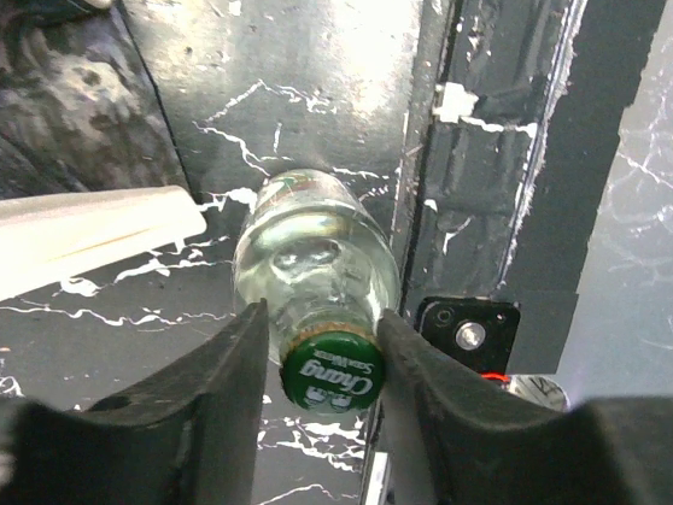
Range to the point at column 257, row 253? Roughly 0.166 meters
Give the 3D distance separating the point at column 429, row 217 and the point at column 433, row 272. Roughly 0.038 meters
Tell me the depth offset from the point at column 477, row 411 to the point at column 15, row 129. Roughly 0.120 meters
